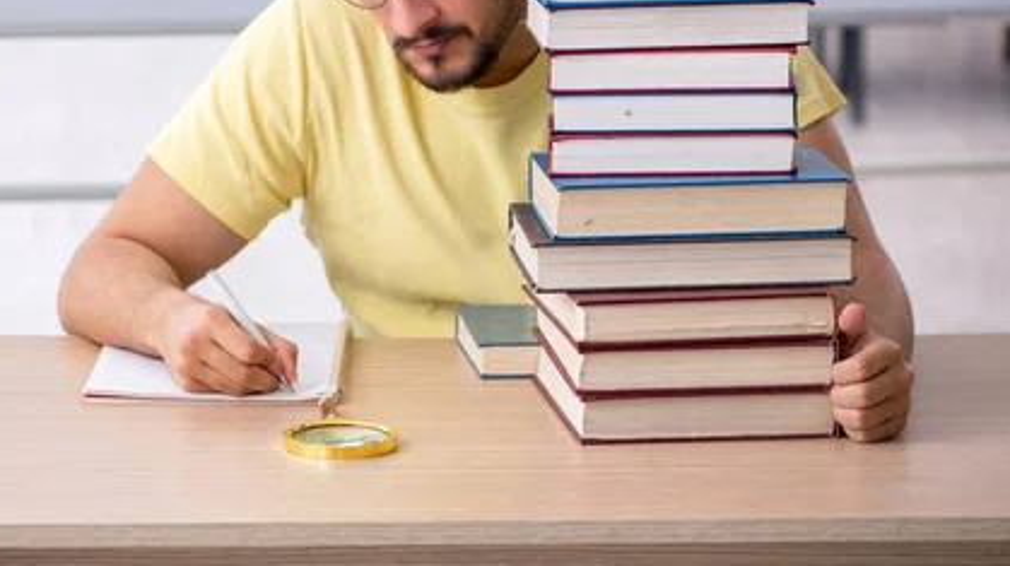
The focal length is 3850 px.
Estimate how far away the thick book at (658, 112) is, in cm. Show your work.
Opposite edges: (550, 115), (797, 112)
True size ≈ 16.8 cm
Size in the image = √((797 - 550)² + (115 - 112)²) = 247 px
Distance = focal length × true size / size in the image = 3850 × 16.8 / 247 = 261.9 cm
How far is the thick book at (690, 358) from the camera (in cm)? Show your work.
Opposite edges: (538, 336), (834, 364)
True size ≈ 20.3 cm
Size in the image = √((834 - 538)² + (364 - 336)²) = 297 px
Distance = focal length × true size / size in the image = 3850 × 20.3 / 297 = 263.1 cm
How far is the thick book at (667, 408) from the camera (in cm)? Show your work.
Opposite edges: (536, 383), (835, 429)
True size ≈ 20.8 cm
Size in the image = √((835 - 536)² + (429 - 383)²) = 303 px
Distance = focal length × true size / size in the image = 3850 × 20.8 / 303 = 264.3 cm
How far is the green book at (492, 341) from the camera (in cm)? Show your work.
Opposite edges: (457, 341), (538, 341)
True size ≈ 5.9 cm
Size in the image = 538 - 457 = 81 px
Distance = focal length × true size / size in the image = 3850 × 5.9 / 81 = 280.4 cm
